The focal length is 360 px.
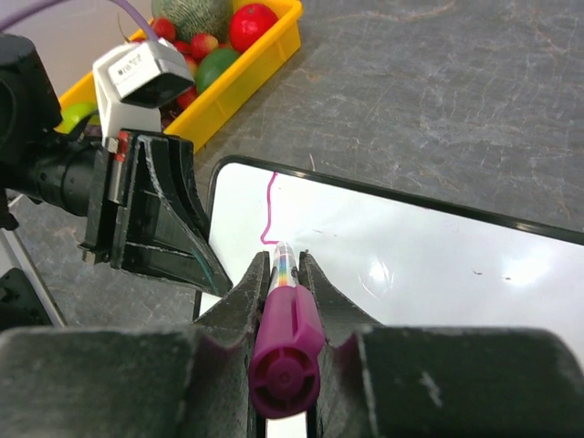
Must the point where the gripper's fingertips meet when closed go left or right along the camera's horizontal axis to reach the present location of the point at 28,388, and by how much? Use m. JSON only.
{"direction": "left", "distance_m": 0.021}

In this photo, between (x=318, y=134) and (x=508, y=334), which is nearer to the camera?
(x=508, y=334)

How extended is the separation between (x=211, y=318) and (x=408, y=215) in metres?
0.147

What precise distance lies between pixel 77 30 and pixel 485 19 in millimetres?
594

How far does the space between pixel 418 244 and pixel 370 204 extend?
0.114 feet

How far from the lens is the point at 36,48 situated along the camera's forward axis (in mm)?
526

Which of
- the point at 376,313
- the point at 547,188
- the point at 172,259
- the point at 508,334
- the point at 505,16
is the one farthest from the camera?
the point at 505,16

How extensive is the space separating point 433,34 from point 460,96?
12.1 centimetres

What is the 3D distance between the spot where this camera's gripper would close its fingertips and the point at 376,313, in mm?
93

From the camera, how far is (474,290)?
0.626ft

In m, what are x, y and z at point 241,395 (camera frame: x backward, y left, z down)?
(-0.060, 0.008, 0.030)

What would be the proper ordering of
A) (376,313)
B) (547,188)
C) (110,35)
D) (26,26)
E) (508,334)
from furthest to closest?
(110,35) → (26,26) → (547,188) → (376,313) → (508,334)

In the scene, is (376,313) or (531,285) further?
(376,313)

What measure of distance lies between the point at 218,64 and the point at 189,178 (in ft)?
0.829

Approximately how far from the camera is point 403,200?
20.1 centimetres

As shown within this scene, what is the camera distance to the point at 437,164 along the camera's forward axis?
0.375 meters

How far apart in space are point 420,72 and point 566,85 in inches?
6.07

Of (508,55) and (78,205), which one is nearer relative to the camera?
(78,205)

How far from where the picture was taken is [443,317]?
0.198m

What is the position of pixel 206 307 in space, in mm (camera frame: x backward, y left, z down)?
(-276, 65, 68)

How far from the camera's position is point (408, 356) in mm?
33

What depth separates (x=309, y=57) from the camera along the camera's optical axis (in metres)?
0.519

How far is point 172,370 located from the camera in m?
0.033

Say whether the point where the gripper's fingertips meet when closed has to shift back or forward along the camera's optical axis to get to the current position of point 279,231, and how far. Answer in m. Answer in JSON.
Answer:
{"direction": "forward", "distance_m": 0.087}

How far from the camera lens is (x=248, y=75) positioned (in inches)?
18.75

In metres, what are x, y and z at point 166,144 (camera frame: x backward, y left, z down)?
(-0.252, 0.088, -0.053)

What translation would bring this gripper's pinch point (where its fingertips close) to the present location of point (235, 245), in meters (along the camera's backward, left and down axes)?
(-0.104, 0.036, 0.000)
